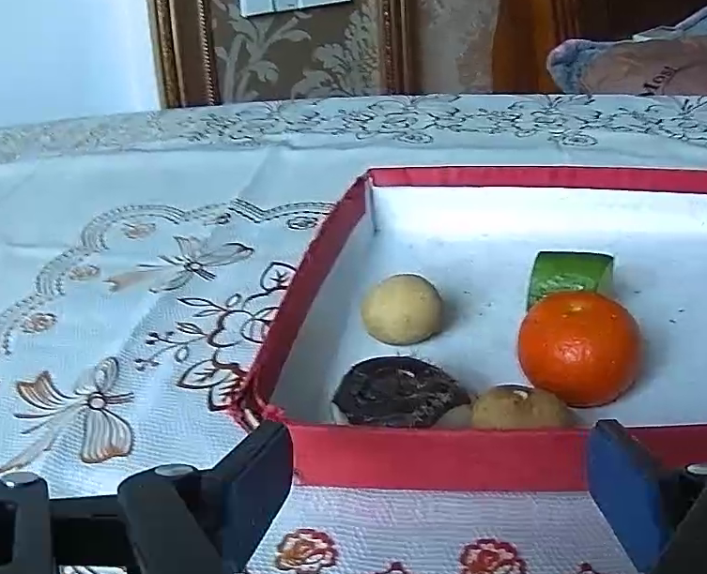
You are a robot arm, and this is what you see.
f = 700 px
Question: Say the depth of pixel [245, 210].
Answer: 422 millimeters

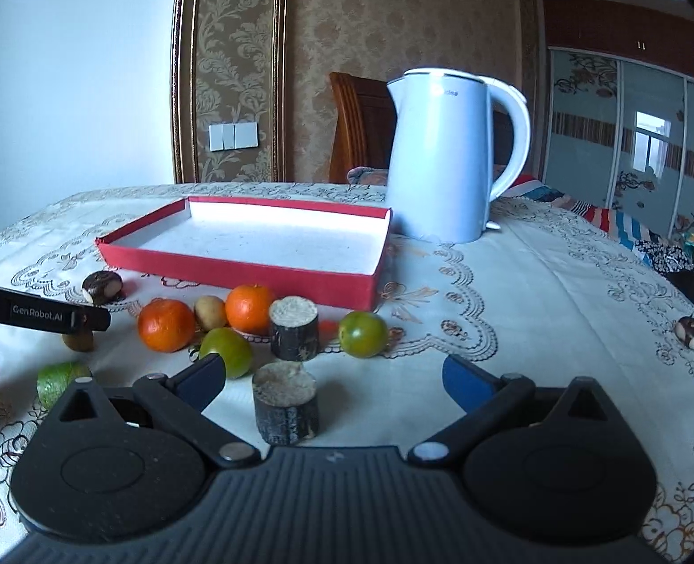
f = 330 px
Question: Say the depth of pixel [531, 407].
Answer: 79 millimeters

